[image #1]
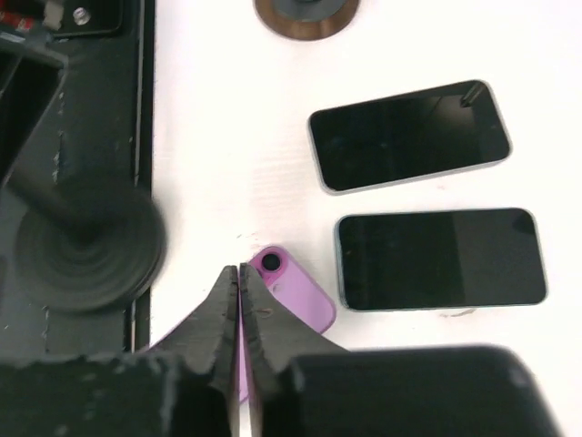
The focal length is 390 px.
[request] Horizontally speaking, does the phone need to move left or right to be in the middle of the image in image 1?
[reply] left
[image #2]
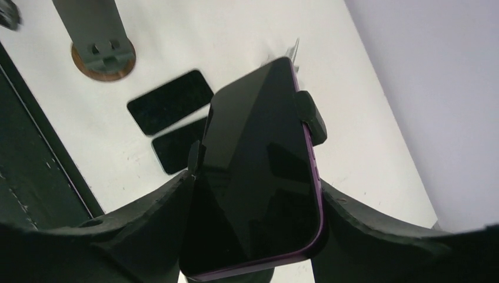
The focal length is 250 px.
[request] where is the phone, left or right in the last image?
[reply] left
